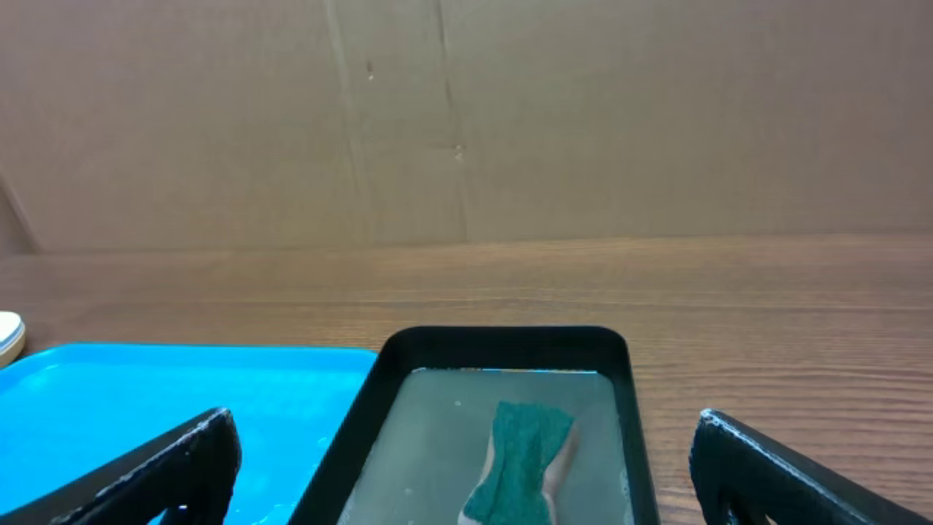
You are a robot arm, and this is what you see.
### Tell me how to nudge the arm so it's aiming right at the green sponge.
A. left: 4.3 cm, then up: 15.1 cm B. right: 4.3 cm, then up: 15.1 cm C. left: 4.3 cm, then down: 15.1 cm D. right: 4.3 cm, then down: 15.1 cm
D.

### If the end effector travels 10 cm straight along where it's pointed, does it stop short of the green sponge?
A. Yes B. No
A.

### How far is the black tray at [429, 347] from where the fingertips are?
A. 20.9 cm B. 30.9 cm
B.

